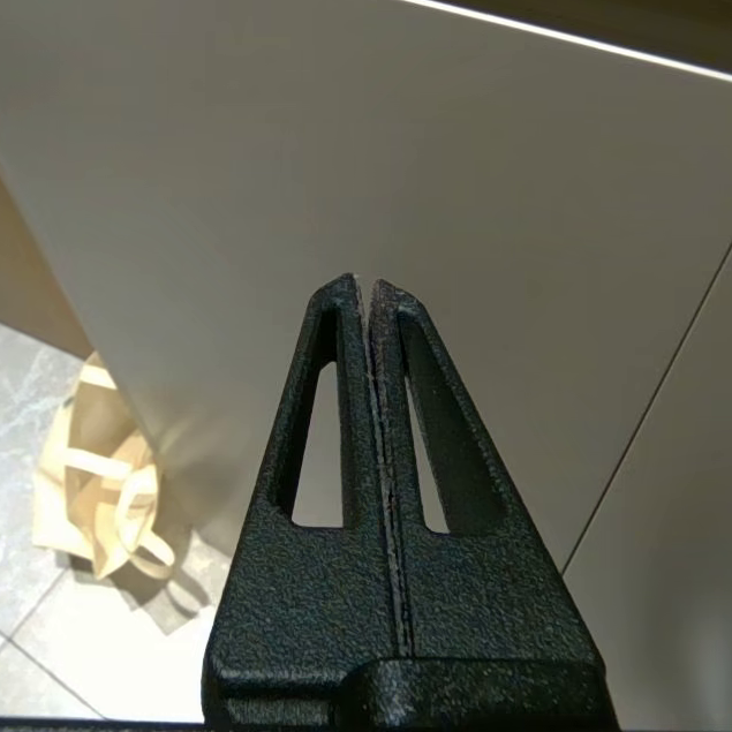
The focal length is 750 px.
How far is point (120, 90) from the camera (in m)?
0.431
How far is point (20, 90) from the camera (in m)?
0.498
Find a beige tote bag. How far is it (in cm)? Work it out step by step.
Position in the image: (103, 477)
Endpoints: (37, 467), (156, 465)
Apparent span = √((156 − 37)² + (467 − 465)²) = 119 px
Physical span ≈ 16.5 cm
Depth = focal length × physical span / apparent span = 750 × 16.5 / 119 = 104.0 cm
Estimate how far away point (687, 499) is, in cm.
39.8
